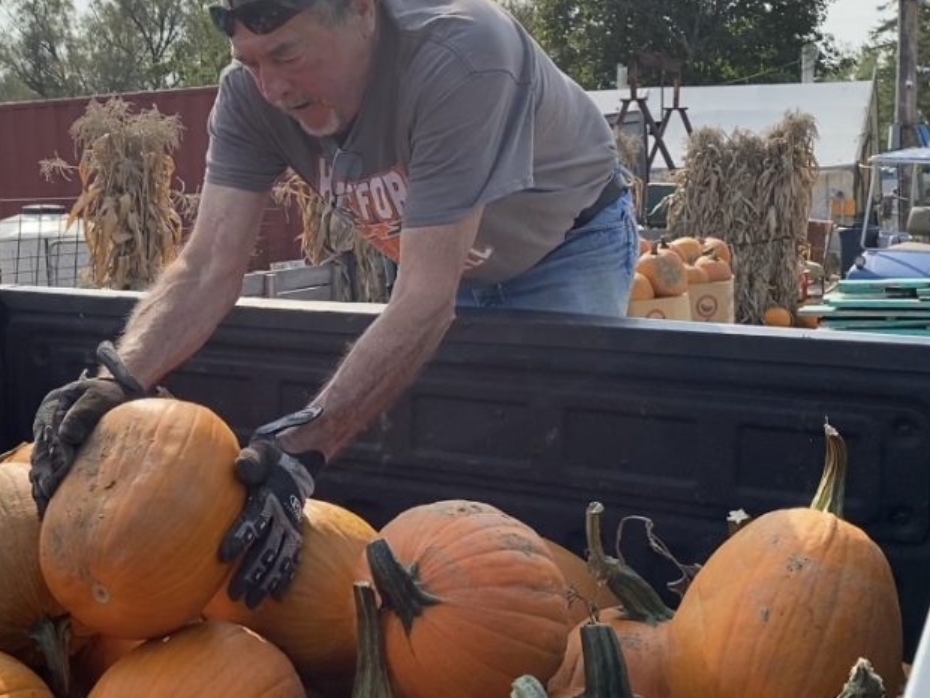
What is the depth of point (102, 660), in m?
1.721
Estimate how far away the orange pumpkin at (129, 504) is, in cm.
150.1
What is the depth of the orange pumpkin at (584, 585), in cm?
176.8
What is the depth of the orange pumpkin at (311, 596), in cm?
163.5
